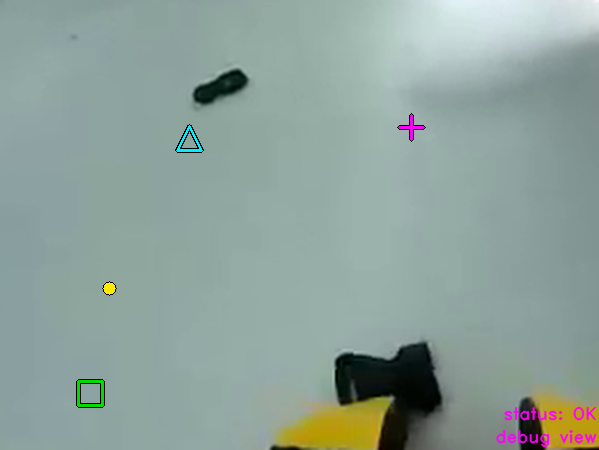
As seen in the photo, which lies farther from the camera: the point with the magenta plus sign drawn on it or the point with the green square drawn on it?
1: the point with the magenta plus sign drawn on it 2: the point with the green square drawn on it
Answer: 1
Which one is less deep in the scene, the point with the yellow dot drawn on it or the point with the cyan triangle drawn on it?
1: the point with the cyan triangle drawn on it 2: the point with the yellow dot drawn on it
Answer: 2
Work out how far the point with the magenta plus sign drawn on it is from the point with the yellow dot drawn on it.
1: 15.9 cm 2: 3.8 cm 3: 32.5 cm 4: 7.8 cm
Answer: 1
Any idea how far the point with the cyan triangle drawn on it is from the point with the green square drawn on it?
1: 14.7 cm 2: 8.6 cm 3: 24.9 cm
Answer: 1
